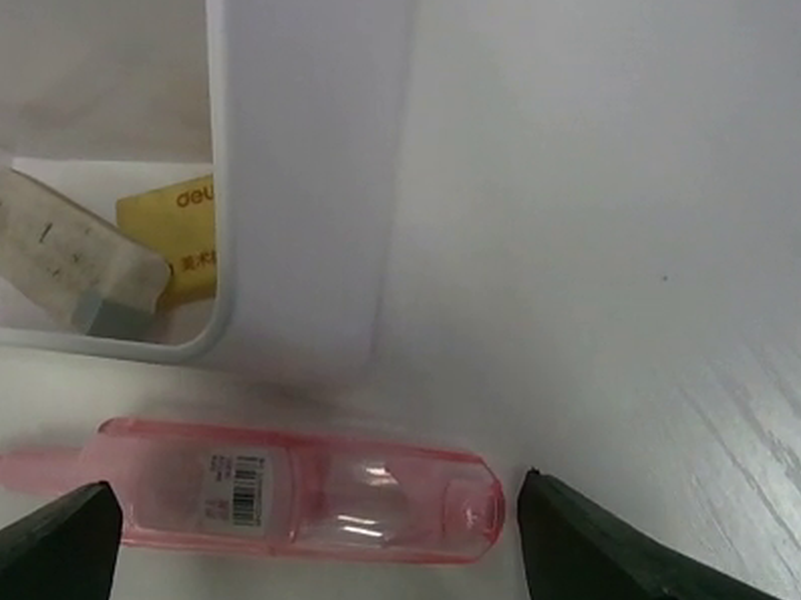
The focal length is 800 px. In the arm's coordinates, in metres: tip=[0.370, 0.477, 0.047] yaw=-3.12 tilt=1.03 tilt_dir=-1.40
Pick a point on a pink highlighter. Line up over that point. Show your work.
Pink highlighter: pixel (196, 486)
Spot straight below the gripper: (321, 495)
Offset right in the picture ~ -0.025 m
Offset up in the picture ~ 0.003 m
Picture right, in the arm's axes = (cos(yaw), sin(yaw)) = (cos(-3.12), sin(-3.12)) = (-1.000, -0.022)
Picture up, in the arm's axes = (-sin(yaw), cos(yaw)) = (0.022, -1.000)
Move = offset right * picture right + offset up * picture up = -0.025 * (-1.000, -0.022) + 0.003 * (0.022, -1.000) = (0.025, -0.002) m
New position = tip + move = (0.370, 0.477) + (0.025, -0.002) = (0.395, 0.475) m
Length of the move = sqrt(0.025**2 + (-0.002)**2) = 0.025 m
Lined up before moving (within 0.02 m)? 0.025 >= 0.02, so no
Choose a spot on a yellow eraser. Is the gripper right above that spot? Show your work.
Yellow eraser: pixel (170, 220)
Spot straight below the gripper: (321, 495)
Offset right in the picture ~ -0.027 m
Offset up in the picture ~ 0.054 m
Picture right, in the arm's axes = (cos(yaw), sin(yaw)) = (cos(-3.12), sin(-3.12)) = (-1.000, -0.022)
Picture up, in the arm's axes = (-sin(yaw), cos(yaw)) = (0.022, -1.000)
Move = offset right * picture right + offset up * picture up = -0.027 * (-1.000, -0.022) + 0.054 * (0.022, -1.000) = (0.028, -0.053) m
New position = tip + move = (0.370, 0.477) + (0.028, -0.053) = (0.398, 0.424) m
Length of the move = sqrt(0.028**2 + (-0.053)**2) = 0.060 m
Lined up (within 0.02 m)? 0.060 >= 0.02, so no
